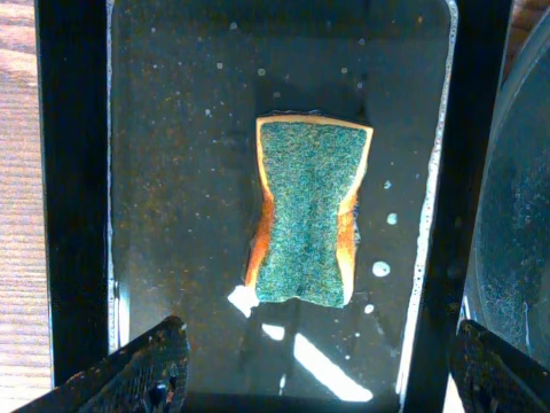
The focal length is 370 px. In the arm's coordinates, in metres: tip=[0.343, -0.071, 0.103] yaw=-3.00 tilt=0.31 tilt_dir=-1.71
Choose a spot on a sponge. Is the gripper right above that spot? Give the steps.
Sponge: at (313, 147)
Where the gripper would land: (302, 251)
Offset right in the picture ≈ 0.004 m
Offset up in the picture ≈ 0.048 m
Picture right, in the arm's axes = (cos(yaw), sin(yaw)) = (cos(-3.00), sin(-3.00)) = (-0.990, -0.141)
Picture up, in the arm's axes = (-sin(yaw), cos(yaw)) = (0.141, -0.990)
Move = offset right · picture right + offset up · picture up = 0.004 · (-0.990, -0.141) + 0.048 · (0.141, -0.990) = (0.003, -0.048) m
Goal = tip + move = (0.343, -0.071) + (0.003, -0.048) = (0.346, -0.119) m
Length of the move = √(0.003² + (-0.048)²) = 0.048 m
Lined up (within 0.02 m)? 0.048 ≥ 0.02, so no
